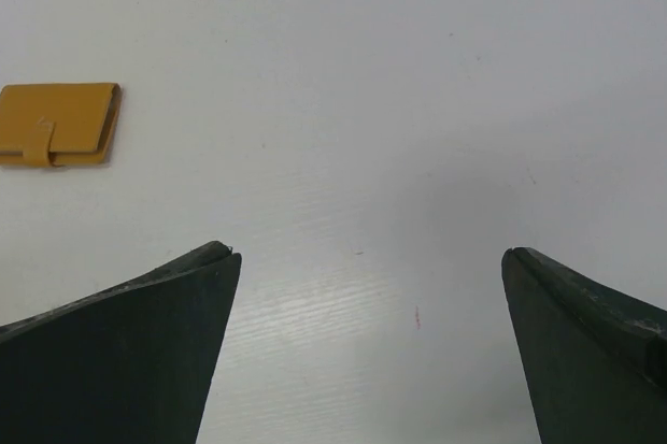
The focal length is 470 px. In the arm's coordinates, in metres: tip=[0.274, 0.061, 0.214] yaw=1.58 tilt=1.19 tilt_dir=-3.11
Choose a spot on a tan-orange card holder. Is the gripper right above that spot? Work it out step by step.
Tan-orange card holder: pixel (52, 124)
Spot straight below the gripper: (390, 311)
Error right in the image ≈ -0.292 m
Error up in the image ≈ 0.157 m
Image right, in the arm's axes = (cos(yaw), sin(yaw)) = (cos(1.58), sin(1.58)) = (-0.009, 1.000)
Image up, in the arm's axes = (-sin(yaw), cos(yaw)) = (-1.000, -0.009)
Move = error right × image right + error up × image up = -0.292 × (-0.009, 1.000) + 0.157 × (-1.000, -0.009) = (-0.154, -0.293) m
Goal = tip + move = (0.274, 0.061) + (-0.154, -0.293) = (0.120, -0.232) m
Distance to move = √((-0.154)² + (-0.293)²) = 0.331 m
Lined up (within 0.02 m)? 0.331 ≥ 0.02, so no
